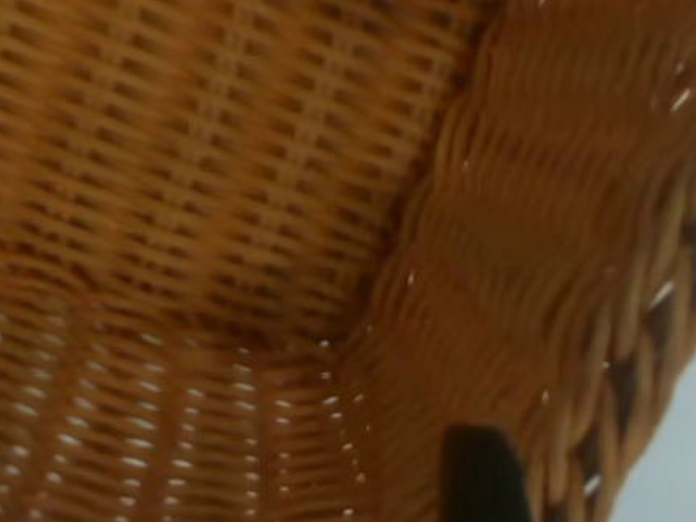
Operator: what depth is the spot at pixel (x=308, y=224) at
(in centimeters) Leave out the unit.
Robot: 23.1
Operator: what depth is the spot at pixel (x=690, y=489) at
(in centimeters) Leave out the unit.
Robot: 25.1
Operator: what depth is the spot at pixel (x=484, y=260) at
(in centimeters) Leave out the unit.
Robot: 20.0
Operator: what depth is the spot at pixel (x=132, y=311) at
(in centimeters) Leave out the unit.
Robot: 23.2
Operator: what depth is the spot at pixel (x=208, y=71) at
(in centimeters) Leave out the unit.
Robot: 22.2
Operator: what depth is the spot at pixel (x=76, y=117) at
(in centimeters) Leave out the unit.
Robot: 22.3
